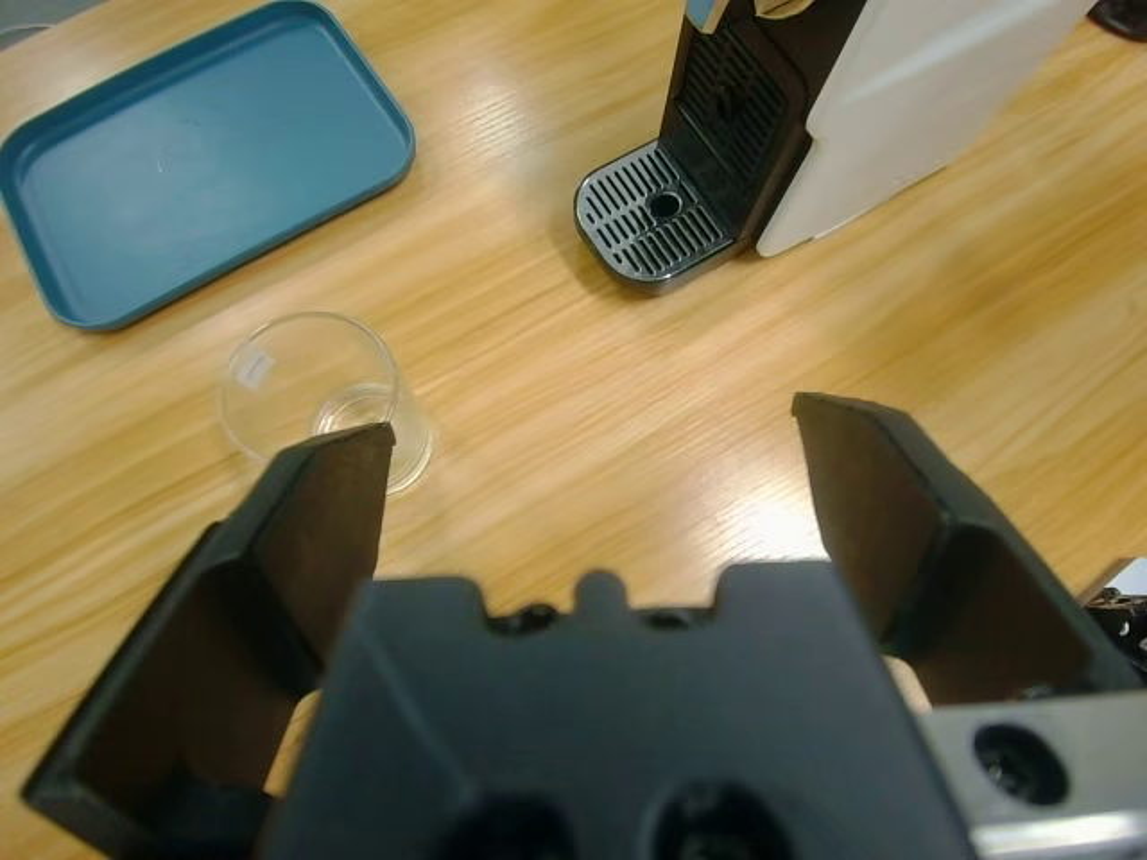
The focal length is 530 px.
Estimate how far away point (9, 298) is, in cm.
30.9
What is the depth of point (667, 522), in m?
0.304
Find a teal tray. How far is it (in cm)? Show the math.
Pixel: (189, 151)
Edges: (23, 251), (371, 69)
Span in the image = √((371 - 23)² + (251 - 69)²) = 393 px
Real span ≈ 24.2 cm
Distance = focal length × real span / span in the image = 530 × 24.2 / 393 = 32.6 cm
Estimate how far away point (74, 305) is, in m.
0.309
